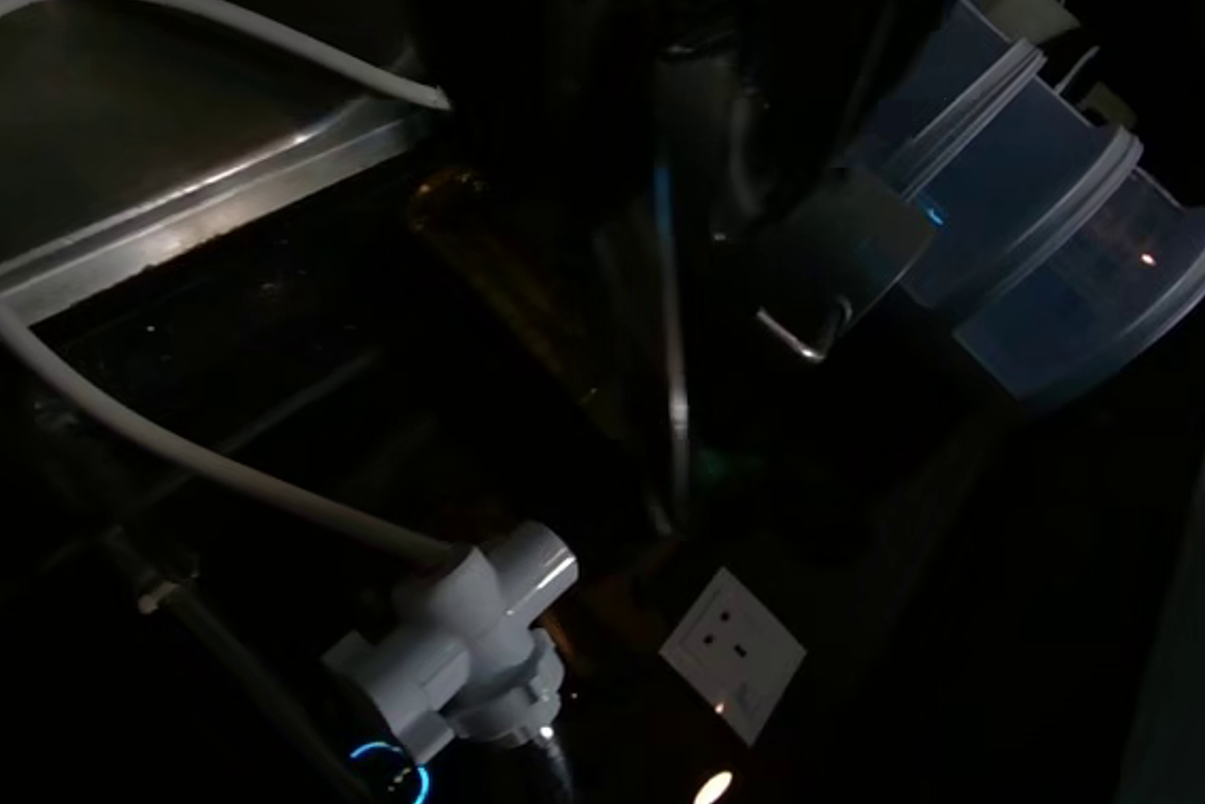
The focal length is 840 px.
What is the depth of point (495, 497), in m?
0.543
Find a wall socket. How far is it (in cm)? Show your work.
Pixel: (730, 645)
Edge pixels: (690, 610), (779, 698)
Span in the image = √((779 − 690)² + (698 − 610)²) = 125 px
Actual span ≈ 8.2 cm
Distance = focal length × actual span ÷ span in the image = 840 × 8.2 ÷ 125 = 55.1 cm
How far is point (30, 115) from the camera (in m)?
0.397
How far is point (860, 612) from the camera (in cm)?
61.1
